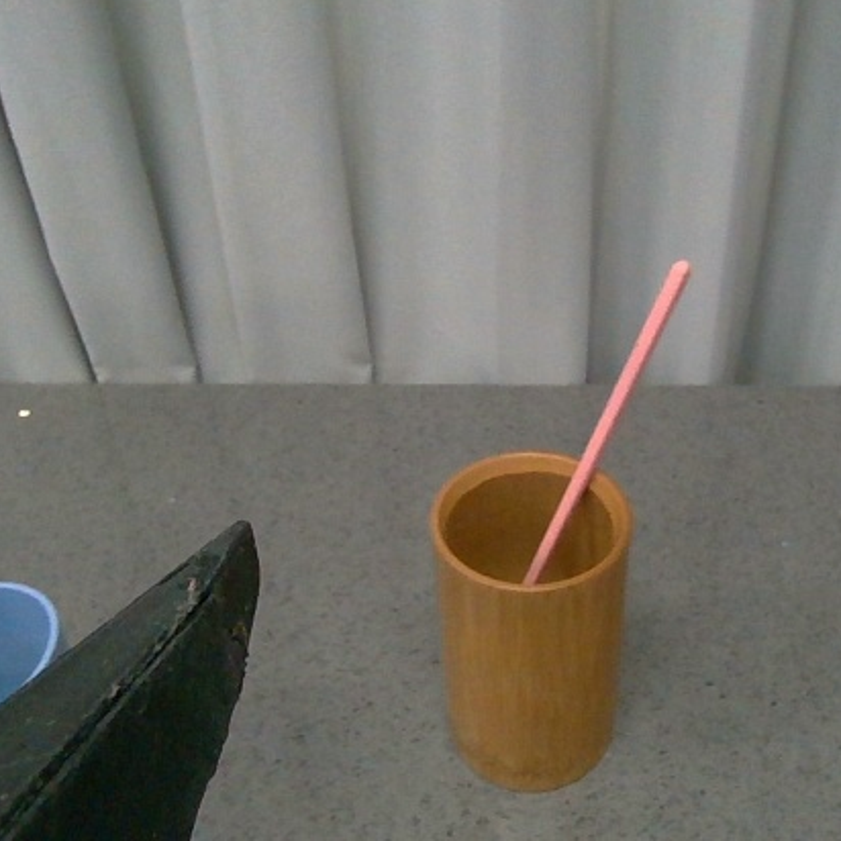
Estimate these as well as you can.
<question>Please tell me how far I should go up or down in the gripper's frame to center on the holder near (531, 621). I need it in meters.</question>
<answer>0.164 down</answer>
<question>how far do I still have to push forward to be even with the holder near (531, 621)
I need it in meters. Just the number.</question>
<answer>0.136</answer>
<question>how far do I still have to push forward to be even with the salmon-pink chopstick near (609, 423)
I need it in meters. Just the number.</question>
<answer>0.202</answer>
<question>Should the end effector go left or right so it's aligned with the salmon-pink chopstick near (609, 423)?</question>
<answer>right</answer>
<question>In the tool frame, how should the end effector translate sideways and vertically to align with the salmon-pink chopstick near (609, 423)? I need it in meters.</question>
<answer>0.034 to the right, 0.121 down</answer>
